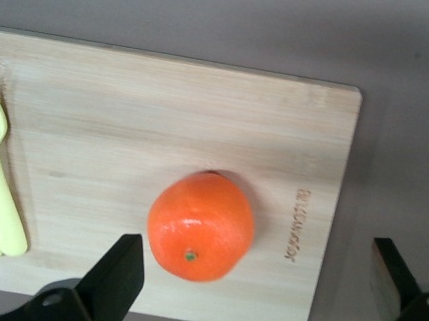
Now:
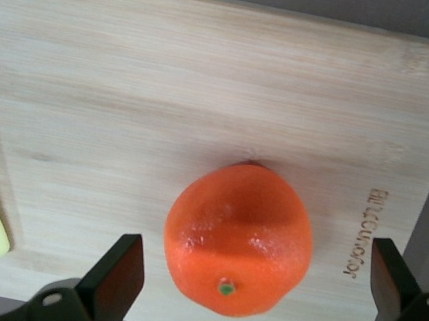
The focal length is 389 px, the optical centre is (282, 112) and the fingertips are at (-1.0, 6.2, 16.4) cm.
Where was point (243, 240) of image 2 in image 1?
[202, 222]
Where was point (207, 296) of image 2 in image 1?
[176, 263]
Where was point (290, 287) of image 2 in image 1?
[238, 257]
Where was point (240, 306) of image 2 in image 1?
[200, 271]
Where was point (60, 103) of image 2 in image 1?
[73, 133]
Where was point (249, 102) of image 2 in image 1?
[207, 128]
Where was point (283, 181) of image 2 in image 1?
[233, 184]
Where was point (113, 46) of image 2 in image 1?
[112, 92]
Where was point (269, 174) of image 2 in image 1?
[223, 179]
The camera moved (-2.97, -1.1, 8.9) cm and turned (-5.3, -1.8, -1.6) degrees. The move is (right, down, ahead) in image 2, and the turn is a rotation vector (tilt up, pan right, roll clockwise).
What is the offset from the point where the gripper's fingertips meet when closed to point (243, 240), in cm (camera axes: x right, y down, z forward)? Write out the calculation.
Match in image 1: (202, 222)
Lens distortion: small
Without the rotation = (202, 222) rotated by (5.3, 1.8, 1.6) degrees = (214, 181)
Shift in y = 181 − 240 = -59 px
Pixels from centre = 181 − 112 = 69 px
Depth = (focal length × move down − pixels from centre × move ahead) / shift = (389 × (-1.1) − 69 × 8.9) / (-59) = (-427.9 − 614.1) / (-59) = -1042 / (-59) = 17.7 cm
Right of the camera = (x − centre x) × depth / focal length = (243 − 282) × 17.7 / 389 = -1.8 cm
Down from the camera = (y − centre y) × depth / focal length = (240 − 112) × 17.7 / 389 = 5.8 cm
From the fingertips = (right, down, depth) − fingertips = (-1.8, 5.8, 17.7) − (-1.0, 6.2, 16.4) = (-0.8, -0.4, 1.3) cm
If I closed now, would that point be between the fingertips? maybe
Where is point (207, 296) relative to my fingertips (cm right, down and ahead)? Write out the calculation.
Match in image 1: (176, 263)
Lens distortion: small
Without the rotation = (176, 263) rotated by (5.3, 1.8, 1.6) degrees = (188, 219)
Shift in y = 219 − 296 = -77 px
Pixels from centre = 219 − 112 = 107 px
Depth = (focal length × move down − pixels from centre × move ahead) / shift = (389 × (-1.1) − 107 × 8.9) / (-77) = (-427.9 − 952.3) / (-77) = -1380.2 / (-77) = 17.9 cm
Right of the camera = (x − centre x) × depth / focal length = (207 − 282) × 17.9 / 389 = -3.5 cm
Down from the camera = (y − centre y) × depth / focal length = (296 − 112) × 17.9 / 389 = 8.5 cm
From the fingertips = (right, down, depth) − fingertips = (-3.5, 8.5, 17.9) − (-1.0, 6.2, 16.4) = (-2.5, 2.3, 1.5) cm
If I closed now, would that point be between the fingertips? no
